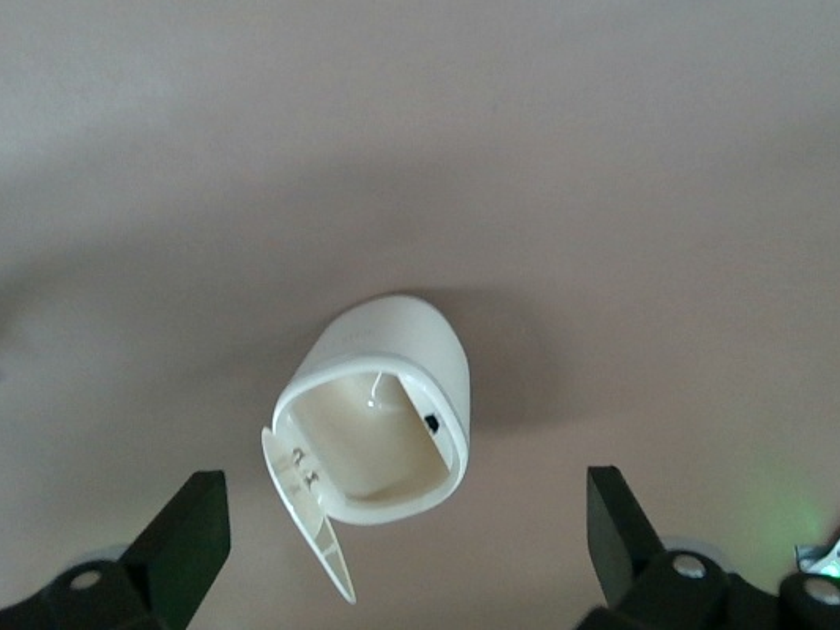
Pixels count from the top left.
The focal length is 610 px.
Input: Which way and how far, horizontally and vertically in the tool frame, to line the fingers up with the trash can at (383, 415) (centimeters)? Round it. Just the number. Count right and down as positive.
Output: [-5, 14]
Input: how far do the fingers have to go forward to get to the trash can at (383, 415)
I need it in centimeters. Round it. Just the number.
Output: 38
